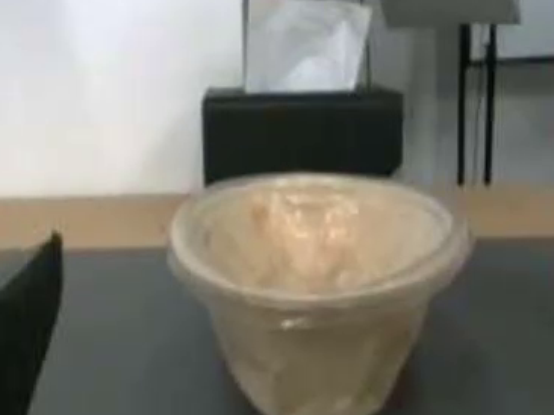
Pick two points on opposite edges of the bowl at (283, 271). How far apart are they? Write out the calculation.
True span ≈ 13.9 cm
Opposite edges: (177, 211), (413, 344)
Span in the image = sqrt((413 - 177)^2 + (344 - 211)^2) = 271 px
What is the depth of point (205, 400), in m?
0.385
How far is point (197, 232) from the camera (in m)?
0.397
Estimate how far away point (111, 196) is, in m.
0.882
